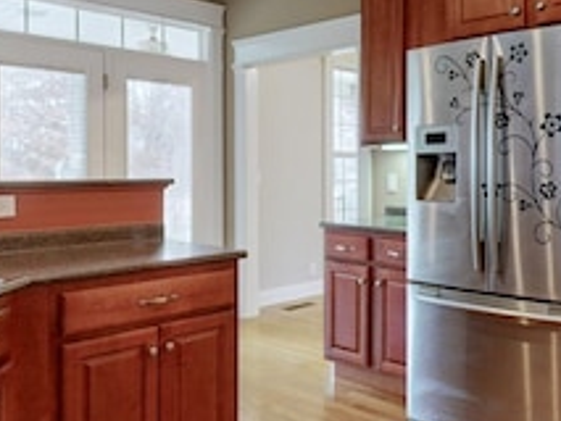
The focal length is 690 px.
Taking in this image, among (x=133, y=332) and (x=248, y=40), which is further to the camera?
(x=248, y=40)

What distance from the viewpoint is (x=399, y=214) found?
438 centimetres

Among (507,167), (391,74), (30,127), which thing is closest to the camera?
(507,167)

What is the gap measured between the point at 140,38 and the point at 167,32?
0.23 m

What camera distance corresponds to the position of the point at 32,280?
6.83 feet

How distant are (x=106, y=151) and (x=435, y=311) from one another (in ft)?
8.93

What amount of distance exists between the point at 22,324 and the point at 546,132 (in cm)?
183

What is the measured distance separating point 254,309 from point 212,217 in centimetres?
83

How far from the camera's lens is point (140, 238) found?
117 inches

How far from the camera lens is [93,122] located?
4666mm

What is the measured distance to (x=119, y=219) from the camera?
9.67 ft

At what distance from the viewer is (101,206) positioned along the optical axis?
2897 millimetres

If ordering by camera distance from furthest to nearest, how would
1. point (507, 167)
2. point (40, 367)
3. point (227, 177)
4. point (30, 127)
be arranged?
point (227, 177)
point (30, 127)
point (507, 167)
point (40, 367)

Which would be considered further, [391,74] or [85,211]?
[391,74]

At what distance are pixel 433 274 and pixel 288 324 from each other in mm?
2507

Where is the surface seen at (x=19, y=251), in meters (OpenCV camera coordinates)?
(-0.91, 0.14, 2.66)

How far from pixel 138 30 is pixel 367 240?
2.40 m

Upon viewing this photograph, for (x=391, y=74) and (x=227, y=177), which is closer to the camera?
(x=391, y=74)

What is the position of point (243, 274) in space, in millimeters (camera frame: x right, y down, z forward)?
(-243, 480, 5403)

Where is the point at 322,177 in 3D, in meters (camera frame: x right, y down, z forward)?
(0.42, -0.31, 6.27)

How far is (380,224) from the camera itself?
3644 mm

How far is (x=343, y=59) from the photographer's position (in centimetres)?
625

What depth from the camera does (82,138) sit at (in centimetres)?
465
